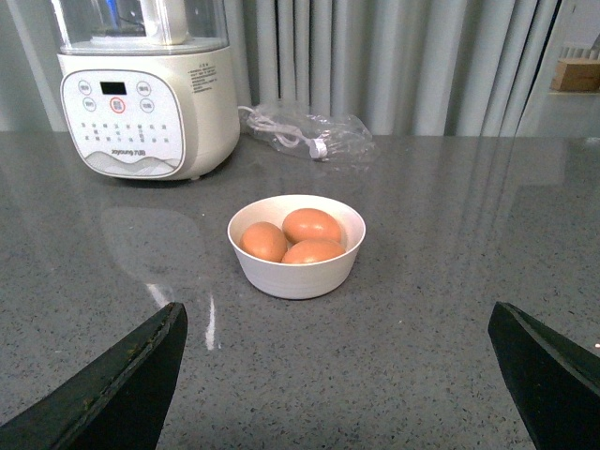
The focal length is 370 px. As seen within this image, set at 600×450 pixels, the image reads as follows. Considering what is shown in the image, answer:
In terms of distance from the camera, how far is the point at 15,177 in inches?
21.85

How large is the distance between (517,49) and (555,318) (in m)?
0.526

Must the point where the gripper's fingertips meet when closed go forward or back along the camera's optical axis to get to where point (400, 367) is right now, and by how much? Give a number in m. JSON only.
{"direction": "forward", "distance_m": 0.154}

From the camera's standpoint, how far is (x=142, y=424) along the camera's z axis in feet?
0.265

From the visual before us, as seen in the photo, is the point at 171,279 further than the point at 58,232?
No

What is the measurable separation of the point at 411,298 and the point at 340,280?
0.062 meters

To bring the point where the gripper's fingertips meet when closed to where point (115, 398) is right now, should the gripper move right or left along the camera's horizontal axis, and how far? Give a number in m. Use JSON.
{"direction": "left", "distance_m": 0.043}

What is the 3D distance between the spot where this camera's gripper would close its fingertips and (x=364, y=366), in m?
0.175

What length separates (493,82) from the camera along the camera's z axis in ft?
2.205

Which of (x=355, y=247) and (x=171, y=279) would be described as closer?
(x=355, y=247)

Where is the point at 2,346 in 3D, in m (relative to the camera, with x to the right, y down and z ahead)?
(-0.219, 0.086, 0.271)

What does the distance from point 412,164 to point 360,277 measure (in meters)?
0.321

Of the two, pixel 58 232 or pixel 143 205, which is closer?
pixel 58 232

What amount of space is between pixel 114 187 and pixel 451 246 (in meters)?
0.440

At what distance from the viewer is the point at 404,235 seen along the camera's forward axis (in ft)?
1.334

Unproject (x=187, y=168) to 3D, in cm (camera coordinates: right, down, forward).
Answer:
(-14.9, -8.1, 49.1)

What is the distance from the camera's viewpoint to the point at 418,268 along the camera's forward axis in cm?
35.3

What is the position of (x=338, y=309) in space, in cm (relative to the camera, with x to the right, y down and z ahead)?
(3.1, 6.5, 30.4)

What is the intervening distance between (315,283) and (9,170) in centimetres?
56.8

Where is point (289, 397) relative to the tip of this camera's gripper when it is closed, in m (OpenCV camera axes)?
(-0.015, 0.084, 0.135)

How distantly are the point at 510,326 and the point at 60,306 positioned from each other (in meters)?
0.336

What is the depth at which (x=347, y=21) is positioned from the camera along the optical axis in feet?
2.012

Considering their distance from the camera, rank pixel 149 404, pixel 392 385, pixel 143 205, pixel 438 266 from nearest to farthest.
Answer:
pixel 149 404 < pixel 392 385 < pixel 438 266 < pixel 143 205

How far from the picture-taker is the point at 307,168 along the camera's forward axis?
58.1 centimetres

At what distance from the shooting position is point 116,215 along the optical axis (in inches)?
17.62

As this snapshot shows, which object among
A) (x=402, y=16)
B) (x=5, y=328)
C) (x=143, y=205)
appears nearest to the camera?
(x=5, y=328)

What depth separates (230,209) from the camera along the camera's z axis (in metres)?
0.459
